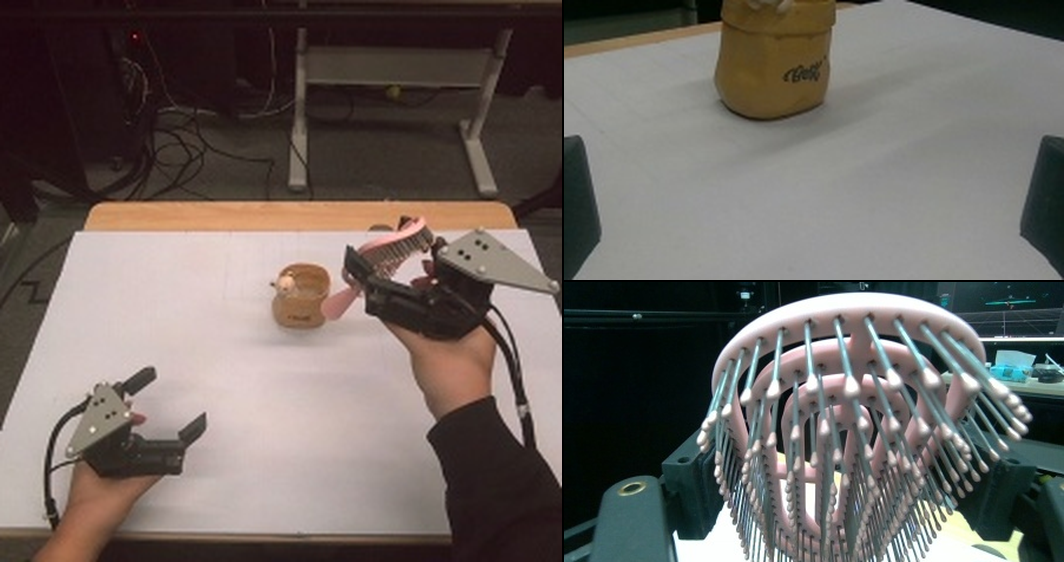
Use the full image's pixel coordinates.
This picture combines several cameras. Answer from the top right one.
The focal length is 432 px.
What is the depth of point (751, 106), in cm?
29.3
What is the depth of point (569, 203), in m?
0.080
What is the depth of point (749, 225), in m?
0.210
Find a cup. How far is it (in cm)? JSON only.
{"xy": [775, 52], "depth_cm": 27.4}
